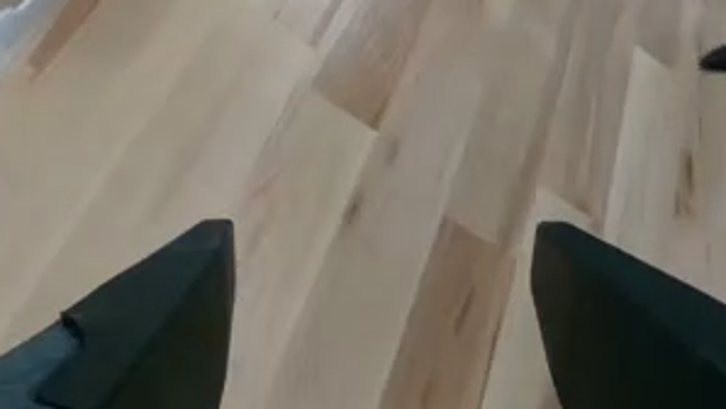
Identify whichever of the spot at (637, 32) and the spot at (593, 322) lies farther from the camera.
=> The spot at (637, 32)
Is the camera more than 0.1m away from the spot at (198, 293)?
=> No
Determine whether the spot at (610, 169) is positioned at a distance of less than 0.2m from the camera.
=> No
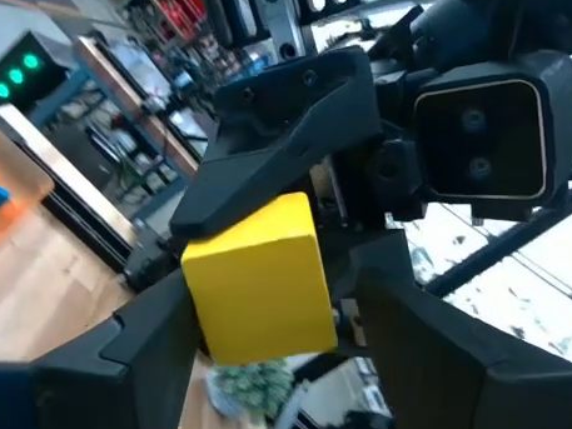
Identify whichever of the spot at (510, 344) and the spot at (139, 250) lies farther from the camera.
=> The spot at (139, 250)
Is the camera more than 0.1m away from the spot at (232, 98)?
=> Yes
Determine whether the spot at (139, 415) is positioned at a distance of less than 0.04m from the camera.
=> No
